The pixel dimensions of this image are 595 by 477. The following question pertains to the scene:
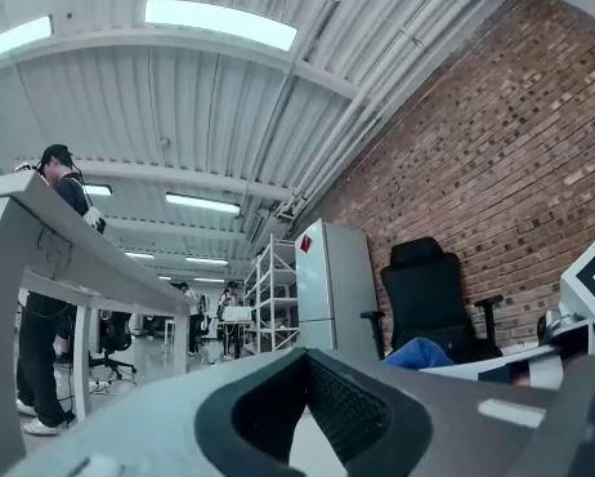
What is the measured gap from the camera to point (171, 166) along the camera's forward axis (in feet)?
8.640

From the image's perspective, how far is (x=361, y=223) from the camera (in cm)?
200.2

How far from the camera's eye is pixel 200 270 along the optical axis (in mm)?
4730

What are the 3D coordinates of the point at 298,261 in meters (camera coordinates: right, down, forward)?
(0.006, 0.219, 1.883)

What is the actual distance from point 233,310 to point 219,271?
6.750ft

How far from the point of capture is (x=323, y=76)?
1541mm

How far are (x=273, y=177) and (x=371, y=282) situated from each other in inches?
88.23

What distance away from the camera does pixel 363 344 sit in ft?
4.370

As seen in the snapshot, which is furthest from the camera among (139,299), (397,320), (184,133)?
(184,133)

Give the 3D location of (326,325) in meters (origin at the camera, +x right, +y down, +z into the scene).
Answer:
(0.208, 0.626, 1.310)

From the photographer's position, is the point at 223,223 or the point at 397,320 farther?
the point at 223,223

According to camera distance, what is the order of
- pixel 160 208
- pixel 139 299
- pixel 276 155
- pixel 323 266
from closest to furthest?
pixel 139 299 < pixel 323 266 < pixel 276 155 < pixel 160 208

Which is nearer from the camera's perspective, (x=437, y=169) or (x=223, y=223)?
(x=437, y=169)

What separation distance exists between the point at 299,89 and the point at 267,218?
2.257 m

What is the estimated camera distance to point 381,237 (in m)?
1.711

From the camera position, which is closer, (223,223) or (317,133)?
(317,133)

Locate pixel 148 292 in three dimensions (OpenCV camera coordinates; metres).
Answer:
(-0.351, 0.120, 0.386)

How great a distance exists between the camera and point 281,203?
3472mm

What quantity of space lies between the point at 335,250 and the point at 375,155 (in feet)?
3.845

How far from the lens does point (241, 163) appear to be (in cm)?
273.8

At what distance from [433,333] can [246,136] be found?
8.842 ft

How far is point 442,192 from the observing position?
119.6 centimetres

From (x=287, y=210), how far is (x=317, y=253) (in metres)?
1.843
